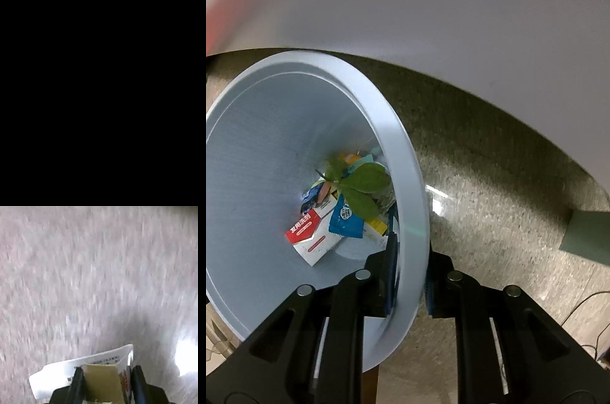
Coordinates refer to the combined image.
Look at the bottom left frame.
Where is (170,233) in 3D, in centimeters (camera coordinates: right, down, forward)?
(10.0, -10.4, 24.7)

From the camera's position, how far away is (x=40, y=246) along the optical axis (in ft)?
1.024

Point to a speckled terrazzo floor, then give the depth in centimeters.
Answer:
[74,266], 28.2 centimeters

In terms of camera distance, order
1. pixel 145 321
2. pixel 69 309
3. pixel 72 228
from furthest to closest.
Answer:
1. pixel 72 228
2. pixel 69 309
3. pixel 145 321

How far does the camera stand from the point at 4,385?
0.919 feet

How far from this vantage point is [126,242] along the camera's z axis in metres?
0.264

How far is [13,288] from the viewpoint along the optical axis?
0.312 metres

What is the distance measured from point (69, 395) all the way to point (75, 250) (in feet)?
0.780

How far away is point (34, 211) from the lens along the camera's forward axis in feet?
1.126

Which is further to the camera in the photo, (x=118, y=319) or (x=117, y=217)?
(x=117, y=217)

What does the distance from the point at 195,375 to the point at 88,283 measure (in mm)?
188

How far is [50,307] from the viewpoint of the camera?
0.279 metres

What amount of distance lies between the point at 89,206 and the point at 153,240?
13.2cm

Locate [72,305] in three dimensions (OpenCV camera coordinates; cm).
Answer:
(-3.8, 0.0, 26.9)

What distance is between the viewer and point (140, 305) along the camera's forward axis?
24.0cm

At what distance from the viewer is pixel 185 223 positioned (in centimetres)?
24.3

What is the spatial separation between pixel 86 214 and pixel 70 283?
126 mm

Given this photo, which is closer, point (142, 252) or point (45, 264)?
point (142, 252)
